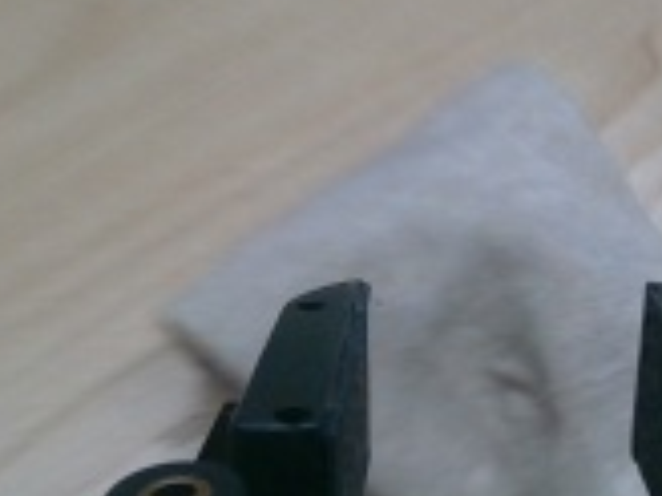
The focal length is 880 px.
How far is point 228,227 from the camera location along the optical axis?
0.612 ft

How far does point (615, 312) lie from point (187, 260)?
0.284ft

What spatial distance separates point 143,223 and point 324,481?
12.4cm

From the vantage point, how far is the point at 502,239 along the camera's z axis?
0.15 meters

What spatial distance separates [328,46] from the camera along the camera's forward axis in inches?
8.58

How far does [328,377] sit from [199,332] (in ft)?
0.27

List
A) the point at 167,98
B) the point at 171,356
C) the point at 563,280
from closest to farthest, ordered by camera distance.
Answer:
the point at 563,280
the point at 171,356
the point at 167,98

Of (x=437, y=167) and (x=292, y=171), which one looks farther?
(x=292, y=171)

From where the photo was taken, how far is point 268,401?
78 mm

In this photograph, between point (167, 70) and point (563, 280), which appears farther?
point (167, 70)

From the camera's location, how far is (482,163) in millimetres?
155

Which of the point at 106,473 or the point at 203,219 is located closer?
the point at 106,473

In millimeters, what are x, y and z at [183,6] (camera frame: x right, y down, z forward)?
(-36, -60, 229)

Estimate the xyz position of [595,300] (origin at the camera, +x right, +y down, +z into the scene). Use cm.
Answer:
(4.4, 0.9, 14.3)

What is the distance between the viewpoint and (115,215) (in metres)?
0.19

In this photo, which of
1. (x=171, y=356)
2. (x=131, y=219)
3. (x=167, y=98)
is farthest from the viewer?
(x=167, y=98)

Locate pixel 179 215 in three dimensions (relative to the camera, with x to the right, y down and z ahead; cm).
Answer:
(-3.1, -0.6, 18.9)

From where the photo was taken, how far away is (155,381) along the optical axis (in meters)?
0.17

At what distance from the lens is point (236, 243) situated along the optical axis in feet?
0.60

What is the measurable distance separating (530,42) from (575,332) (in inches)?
3.85

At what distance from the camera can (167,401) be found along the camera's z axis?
163mm

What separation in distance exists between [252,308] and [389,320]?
0.02 m
